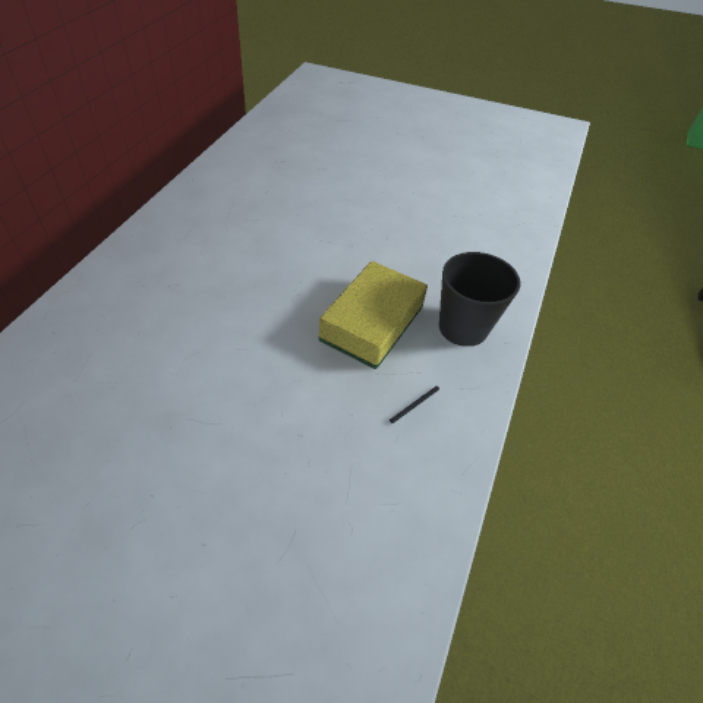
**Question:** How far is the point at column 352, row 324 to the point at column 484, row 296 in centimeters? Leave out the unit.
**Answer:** 15.4

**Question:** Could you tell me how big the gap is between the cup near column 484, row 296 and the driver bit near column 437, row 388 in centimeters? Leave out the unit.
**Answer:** 6.4

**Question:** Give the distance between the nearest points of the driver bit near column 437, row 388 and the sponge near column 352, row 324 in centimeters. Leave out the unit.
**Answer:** 5.3

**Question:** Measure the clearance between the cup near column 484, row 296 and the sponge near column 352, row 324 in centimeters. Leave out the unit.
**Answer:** 1.9

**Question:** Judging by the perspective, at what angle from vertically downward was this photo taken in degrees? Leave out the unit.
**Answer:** 40

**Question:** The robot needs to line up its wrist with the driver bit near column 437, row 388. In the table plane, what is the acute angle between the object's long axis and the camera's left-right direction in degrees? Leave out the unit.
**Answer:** 41

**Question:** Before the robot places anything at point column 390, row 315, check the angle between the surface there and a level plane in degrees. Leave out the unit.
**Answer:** 0

